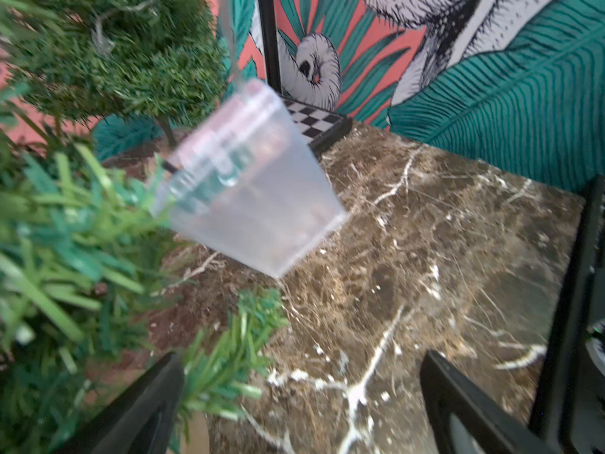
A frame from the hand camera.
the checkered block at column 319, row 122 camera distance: 20.1 inches
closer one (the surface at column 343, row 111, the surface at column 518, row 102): the surface at column 518, row 102
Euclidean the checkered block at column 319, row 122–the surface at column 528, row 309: 16.5 inches
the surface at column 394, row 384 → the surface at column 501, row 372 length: 3.9 inches
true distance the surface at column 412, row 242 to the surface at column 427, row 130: 12.6 inches
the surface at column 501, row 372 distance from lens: 9.2 inches
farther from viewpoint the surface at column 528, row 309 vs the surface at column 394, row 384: the surface at column 528, row 309
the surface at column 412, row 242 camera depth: 13.2 inches
